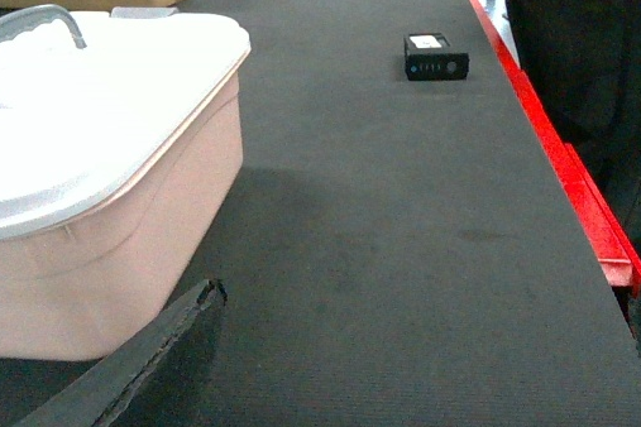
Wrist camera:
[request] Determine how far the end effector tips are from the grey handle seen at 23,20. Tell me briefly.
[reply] 38.1 cm.
